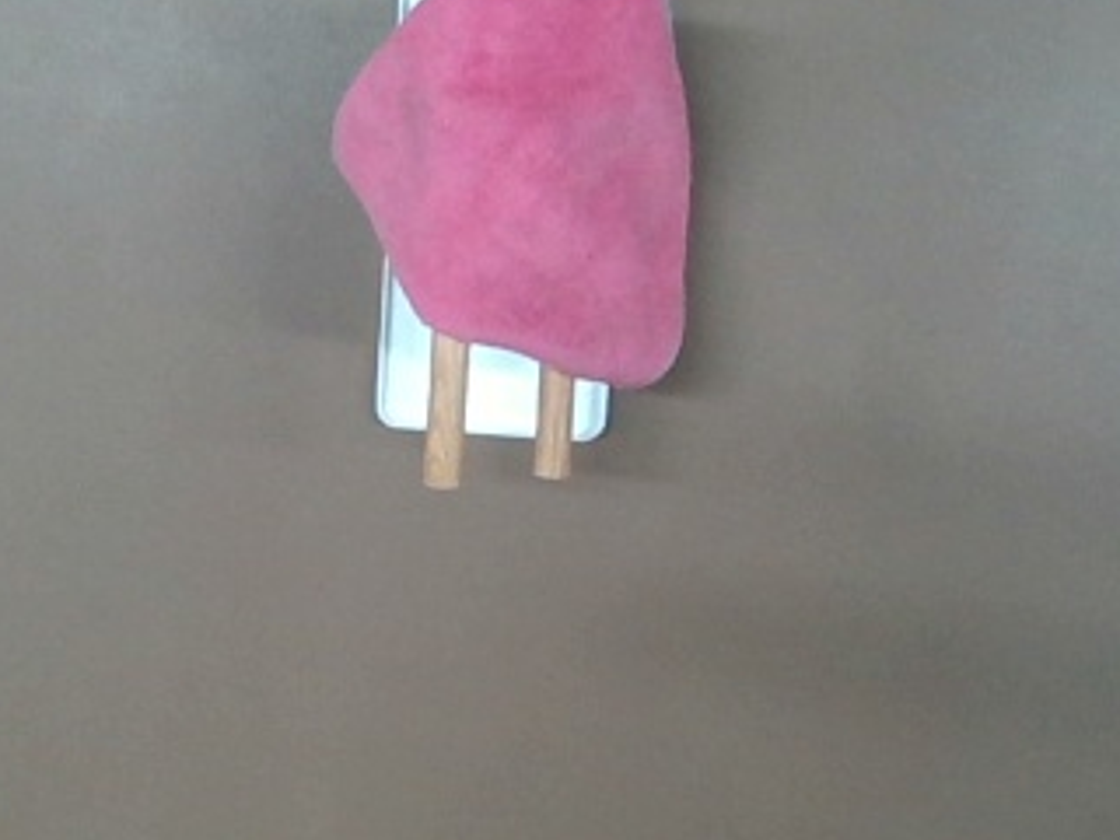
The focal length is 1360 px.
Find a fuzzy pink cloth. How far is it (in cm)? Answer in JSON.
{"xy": [509, 138], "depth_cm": 48.2}
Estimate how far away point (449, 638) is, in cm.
65.4
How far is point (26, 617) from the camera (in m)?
0.661
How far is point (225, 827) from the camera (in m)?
0.673
